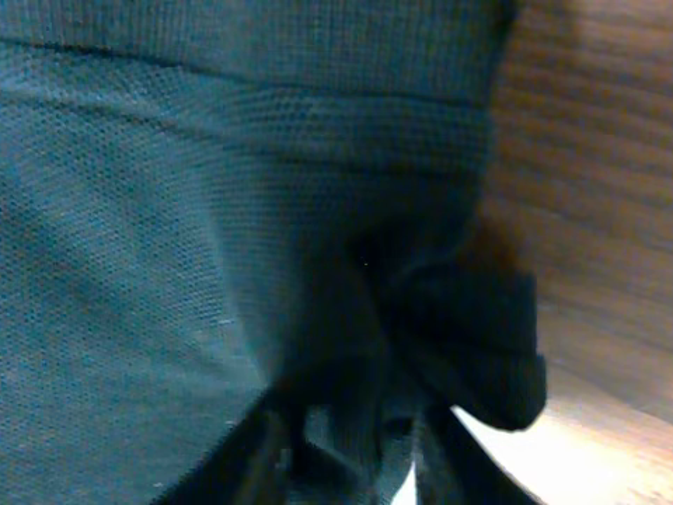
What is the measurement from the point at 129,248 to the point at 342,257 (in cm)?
4.4

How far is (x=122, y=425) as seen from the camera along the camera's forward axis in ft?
0.368

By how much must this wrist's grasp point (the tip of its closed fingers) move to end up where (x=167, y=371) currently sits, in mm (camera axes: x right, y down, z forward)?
(-41, -8, 9)

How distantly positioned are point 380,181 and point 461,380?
0.041m

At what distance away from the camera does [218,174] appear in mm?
81

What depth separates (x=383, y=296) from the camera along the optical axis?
0.086m

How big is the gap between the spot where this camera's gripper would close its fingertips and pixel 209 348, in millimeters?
34

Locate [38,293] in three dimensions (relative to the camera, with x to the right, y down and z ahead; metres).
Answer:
(-0.064, 0.009, 0.099)

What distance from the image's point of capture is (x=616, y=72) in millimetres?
68

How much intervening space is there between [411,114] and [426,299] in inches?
1.36

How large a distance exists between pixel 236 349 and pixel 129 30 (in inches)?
2.47

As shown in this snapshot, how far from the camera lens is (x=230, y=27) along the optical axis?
71 millimetres

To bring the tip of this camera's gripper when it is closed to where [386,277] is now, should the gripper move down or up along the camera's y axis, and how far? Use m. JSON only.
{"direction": "up", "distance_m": 0.030}

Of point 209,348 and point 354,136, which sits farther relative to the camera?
point 209,348

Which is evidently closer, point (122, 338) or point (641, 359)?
point (641, 359)

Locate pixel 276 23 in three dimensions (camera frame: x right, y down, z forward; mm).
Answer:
(-9, -35, 69)

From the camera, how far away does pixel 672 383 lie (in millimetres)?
81

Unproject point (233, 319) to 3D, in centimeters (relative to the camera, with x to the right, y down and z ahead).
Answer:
(-2.1, 1.4, 9.4)

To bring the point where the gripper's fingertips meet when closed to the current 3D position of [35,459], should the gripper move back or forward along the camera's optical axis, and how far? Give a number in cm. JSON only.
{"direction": "forward", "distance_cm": 2.4}

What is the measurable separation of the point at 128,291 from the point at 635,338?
3.94 inches

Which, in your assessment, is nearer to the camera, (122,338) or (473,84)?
(473,84)

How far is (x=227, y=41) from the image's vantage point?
0.238ft

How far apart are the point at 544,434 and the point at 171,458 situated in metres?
0.089

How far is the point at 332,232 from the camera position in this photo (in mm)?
80

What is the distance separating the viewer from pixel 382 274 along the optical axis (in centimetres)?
8.4
